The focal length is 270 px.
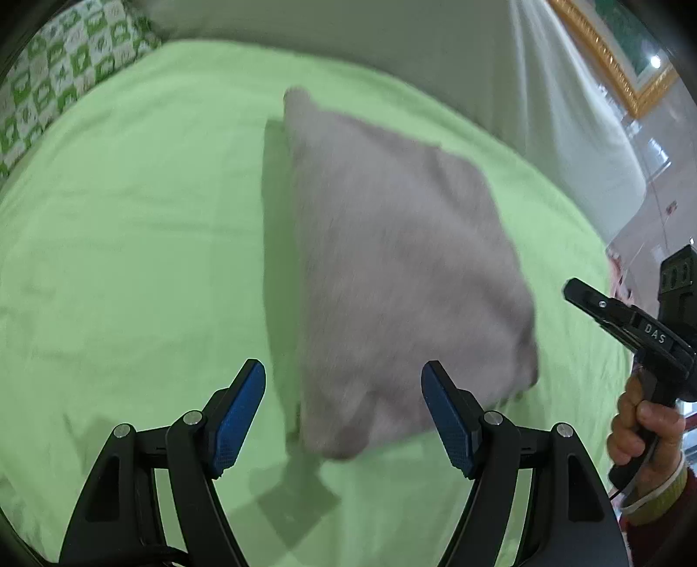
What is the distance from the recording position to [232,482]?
0.13 metres

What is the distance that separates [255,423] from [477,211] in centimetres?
26.0

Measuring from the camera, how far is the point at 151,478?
54 mm

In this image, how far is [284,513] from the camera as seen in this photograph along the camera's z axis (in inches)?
5.15

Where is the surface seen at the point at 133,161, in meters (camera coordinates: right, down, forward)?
(-0.188, -0.118, 0.162)

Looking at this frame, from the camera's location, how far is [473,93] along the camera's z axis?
269 mm

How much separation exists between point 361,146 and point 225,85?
17.9 centimetres

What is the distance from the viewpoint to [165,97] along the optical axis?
0.18 meters

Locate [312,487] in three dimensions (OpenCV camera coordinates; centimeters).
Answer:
(-2.1, 13.0, 14.5)

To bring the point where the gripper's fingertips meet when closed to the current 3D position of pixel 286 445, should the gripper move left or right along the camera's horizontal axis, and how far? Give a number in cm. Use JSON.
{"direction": "left", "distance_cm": 3.7}

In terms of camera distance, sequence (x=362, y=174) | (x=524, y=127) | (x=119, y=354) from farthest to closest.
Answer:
(x=524, y=127) → (x=362, y=174) → (x=119, y=354)

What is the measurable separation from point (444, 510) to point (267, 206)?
0.30 metres

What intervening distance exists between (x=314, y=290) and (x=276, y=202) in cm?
10.1

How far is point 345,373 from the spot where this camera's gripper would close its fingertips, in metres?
0.007

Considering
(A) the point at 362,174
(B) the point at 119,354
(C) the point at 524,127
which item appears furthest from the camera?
(C) the point at 524,127

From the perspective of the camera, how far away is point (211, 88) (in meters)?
0.20

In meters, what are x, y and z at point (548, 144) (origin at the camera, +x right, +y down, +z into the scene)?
(0.356, -0.259, 0.309)

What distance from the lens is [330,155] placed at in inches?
7.01

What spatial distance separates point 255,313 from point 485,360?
0.566 ft

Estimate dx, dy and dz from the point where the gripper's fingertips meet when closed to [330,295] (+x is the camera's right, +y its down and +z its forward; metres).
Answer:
(-0.007, -0.034, 0.013)

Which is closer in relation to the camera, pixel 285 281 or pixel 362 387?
pixel 362 387

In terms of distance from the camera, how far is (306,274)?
0.496 feet

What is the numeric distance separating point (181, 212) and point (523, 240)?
43.5cm

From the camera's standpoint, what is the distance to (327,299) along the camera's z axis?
0.468 ft

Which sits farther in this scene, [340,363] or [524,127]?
[524,127]

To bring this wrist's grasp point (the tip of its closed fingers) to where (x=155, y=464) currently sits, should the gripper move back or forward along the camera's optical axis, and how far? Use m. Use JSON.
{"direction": "back", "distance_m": 0.074}
